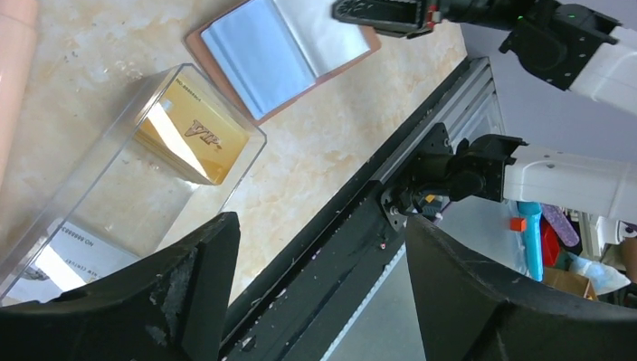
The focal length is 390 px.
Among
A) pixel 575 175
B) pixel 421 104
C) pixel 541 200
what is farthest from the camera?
pixel 421 104

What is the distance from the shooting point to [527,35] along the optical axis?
370 millimetres

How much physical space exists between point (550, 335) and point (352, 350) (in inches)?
20.57

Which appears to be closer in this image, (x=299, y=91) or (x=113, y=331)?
(x=113, y=331)

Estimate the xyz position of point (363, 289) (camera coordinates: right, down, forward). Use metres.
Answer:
(0.061, 0.149, 0.539)

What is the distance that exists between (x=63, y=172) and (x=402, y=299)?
488 mm

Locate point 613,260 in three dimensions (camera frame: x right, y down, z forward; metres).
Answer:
(1.138, 0.307, 1.492)

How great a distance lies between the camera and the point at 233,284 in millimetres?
403

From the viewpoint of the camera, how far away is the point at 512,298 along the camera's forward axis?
7.3 cm

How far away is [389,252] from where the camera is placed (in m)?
0.572

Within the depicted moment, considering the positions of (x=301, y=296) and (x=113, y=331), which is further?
(x=301, y=296)

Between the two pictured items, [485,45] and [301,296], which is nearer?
[301,296]

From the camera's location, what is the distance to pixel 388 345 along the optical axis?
1.938 feet

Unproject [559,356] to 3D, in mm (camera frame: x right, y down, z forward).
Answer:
(33, 24, 53)

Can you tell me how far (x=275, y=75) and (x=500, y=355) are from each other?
13.38 inches

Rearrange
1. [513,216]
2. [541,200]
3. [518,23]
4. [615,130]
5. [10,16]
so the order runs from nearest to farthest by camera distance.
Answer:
[10,16] → [518,23] → [541,200] → [615,130] → [513,216]

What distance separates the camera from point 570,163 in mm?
443

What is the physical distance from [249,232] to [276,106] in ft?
0.438

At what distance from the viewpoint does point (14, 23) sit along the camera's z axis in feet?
0.791

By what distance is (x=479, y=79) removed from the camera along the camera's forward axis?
2.402 ft

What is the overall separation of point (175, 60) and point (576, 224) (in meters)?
1.399

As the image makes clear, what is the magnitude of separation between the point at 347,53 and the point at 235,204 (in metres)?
0.186

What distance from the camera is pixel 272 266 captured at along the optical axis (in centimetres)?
43.9
